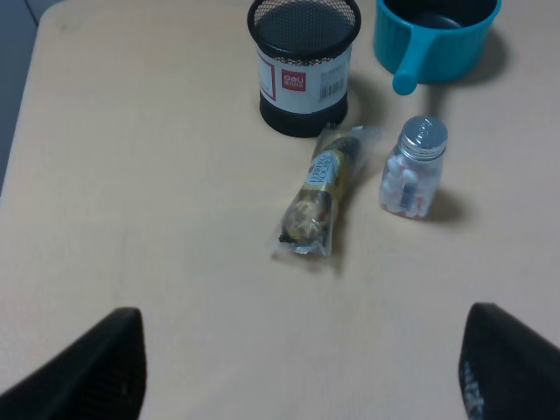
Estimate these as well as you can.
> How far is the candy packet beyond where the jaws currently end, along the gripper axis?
0.267 metres.
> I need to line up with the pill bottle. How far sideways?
Right by 0.092 metres.
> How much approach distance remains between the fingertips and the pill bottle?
0.262 metres.
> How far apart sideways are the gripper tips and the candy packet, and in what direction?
Right by 0.025 metres.
